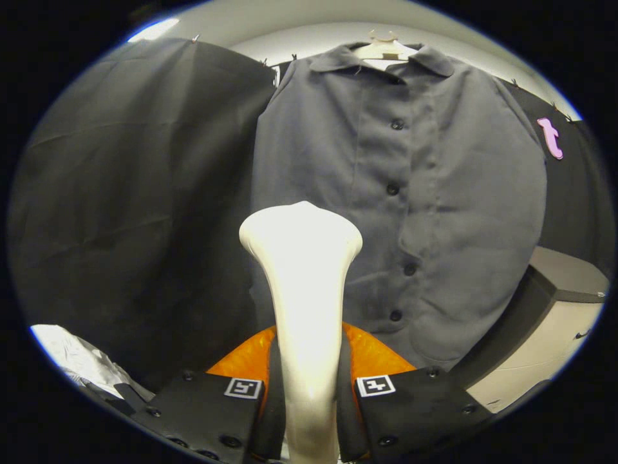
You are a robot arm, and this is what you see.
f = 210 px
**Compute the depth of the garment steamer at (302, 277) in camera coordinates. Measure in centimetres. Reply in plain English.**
In camera coordinates, the garment steamer at (302, 277) has a depth of 12.5 cm.

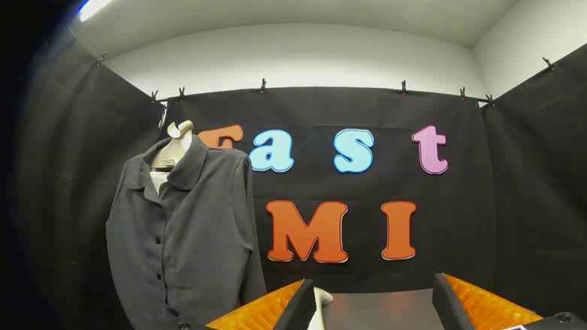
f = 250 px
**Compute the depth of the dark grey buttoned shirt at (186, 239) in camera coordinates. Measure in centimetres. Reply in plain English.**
In camera coordinates, the dark grey buttoned shirt at (186, 239) has a depth of 49.3 cm.

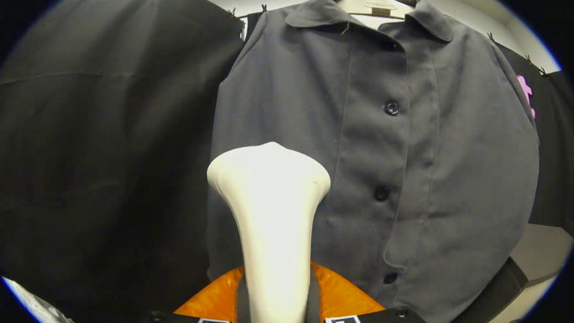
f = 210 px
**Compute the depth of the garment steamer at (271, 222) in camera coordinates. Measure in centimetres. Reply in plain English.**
In camera coordinates, the garment steamer at (271, 222) has a depth of 11.9 cm.

